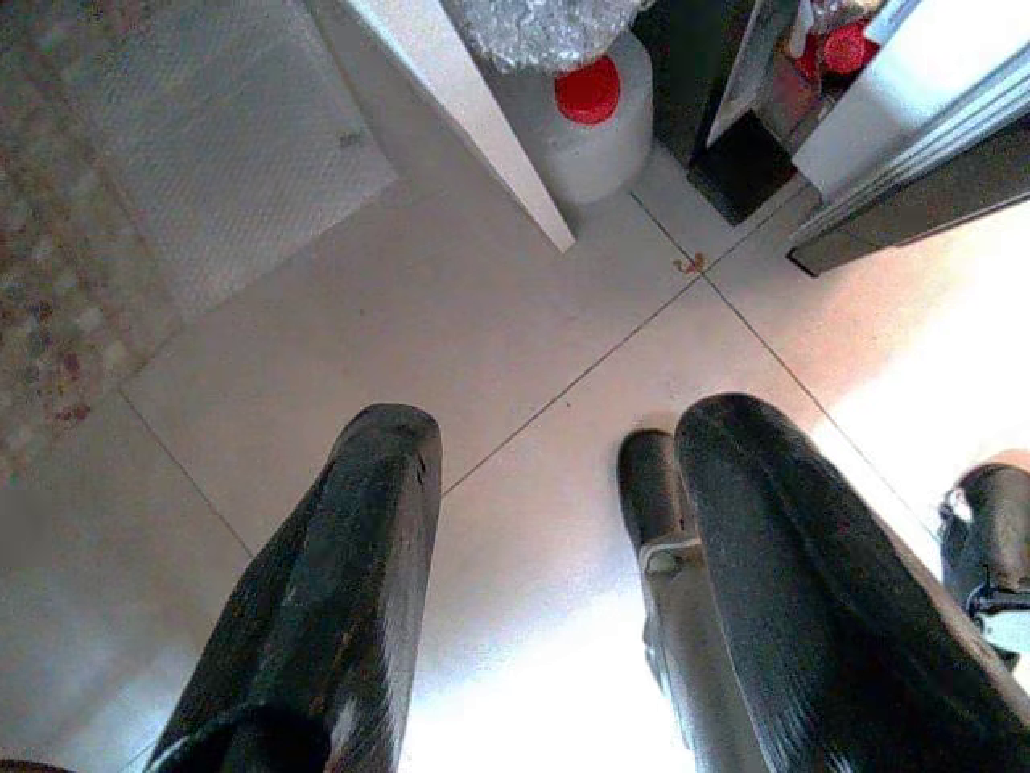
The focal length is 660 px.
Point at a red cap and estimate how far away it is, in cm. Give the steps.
Location: (588, 95)
Endpoints: (558, 109), (620, 82)
Apparent span = √((620 − 558)² + (109 − 82)²) = 68 px
Physical span ≈ 4.5 cm
Depth = focal length × physical span / apparent span = 660 × 4.5 / 68 = 43.7 cm
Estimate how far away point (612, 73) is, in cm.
42.9
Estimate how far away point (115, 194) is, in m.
0.70
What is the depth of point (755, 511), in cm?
7.6
